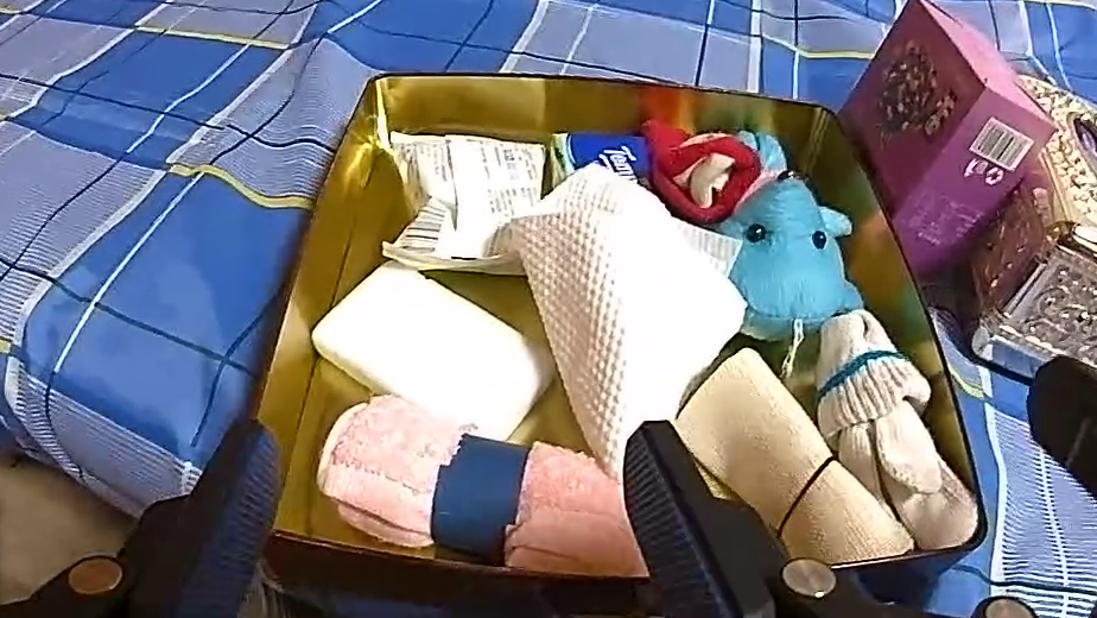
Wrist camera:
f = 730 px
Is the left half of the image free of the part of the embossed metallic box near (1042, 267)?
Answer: Yes
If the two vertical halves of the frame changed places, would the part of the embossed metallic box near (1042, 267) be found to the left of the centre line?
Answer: Yes
